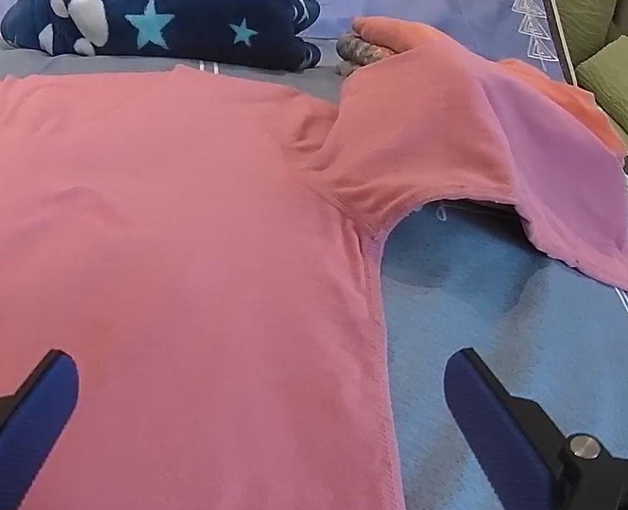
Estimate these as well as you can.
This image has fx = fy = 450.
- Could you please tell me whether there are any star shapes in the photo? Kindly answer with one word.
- Yes
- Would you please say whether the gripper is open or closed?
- The gripper is open.
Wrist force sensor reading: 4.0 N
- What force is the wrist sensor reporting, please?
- 4.0 N
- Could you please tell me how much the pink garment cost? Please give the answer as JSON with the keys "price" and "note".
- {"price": null, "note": "The price can't be told from the photo."}
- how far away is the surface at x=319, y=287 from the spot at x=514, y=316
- About 11.4 cm
